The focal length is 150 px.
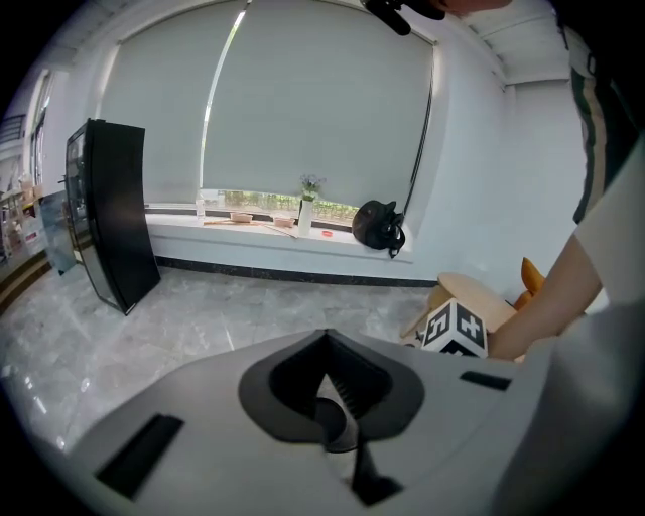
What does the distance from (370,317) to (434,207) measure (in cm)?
103.9

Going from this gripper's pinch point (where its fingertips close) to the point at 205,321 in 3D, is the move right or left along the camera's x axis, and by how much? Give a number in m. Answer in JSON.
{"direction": "left", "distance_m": 0.677}

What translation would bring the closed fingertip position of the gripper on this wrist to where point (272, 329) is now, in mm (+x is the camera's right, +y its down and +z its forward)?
(-289, 354, 675)

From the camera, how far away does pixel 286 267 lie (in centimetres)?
115.0

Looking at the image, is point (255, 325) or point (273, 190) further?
point (273, 190)

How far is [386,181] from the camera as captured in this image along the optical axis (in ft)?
3.872

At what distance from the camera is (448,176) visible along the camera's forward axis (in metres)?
0.965

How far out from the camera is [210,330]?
26.25 inches

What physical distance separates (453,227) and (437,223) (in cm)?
23.1

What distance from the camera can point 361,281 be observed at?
1.313 metres

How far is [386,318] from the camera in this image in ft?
3.268

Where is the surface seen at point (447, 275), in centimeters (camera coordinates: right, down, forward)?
(70.5, 10.8, 71.6)

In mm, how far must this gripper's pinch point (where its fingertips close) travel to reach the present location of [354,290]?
1192

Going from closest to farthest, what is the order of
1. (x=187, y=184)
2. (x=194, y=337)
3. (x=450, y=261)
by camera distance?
1. (x=194, y=337)
2. (x=187, y=184)
3. (x=450, y=261)

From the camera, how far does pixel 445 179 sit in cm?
97.5

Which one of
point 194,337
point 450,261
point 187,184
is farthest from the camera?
point 450,261

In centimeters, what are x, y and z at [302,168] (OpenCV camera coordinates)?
(-15.1, -66.5, 105.4)

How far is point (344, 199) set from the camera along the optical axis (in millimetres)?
1208

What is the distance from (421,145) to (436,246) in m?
0.945

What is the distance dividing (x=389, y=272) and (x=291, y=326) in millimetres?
955

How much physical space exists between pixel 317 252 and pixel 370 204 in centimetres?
55.9

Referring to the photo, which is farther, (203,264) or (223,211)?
(223,211)

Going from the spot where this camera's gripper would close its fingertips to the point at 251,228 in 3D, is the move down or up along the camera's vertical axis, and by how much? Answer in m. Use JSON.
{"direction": "up", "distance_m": 0.260}

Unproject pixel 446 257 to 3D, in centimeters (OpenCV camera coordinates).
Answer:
(129.6, 1.0, 133.7)

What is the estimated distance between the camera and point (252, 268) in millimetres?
1117

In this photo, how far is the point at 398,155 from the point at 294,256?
1.212 m

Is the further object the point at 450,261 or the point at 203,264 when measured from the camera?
the point at 450,261
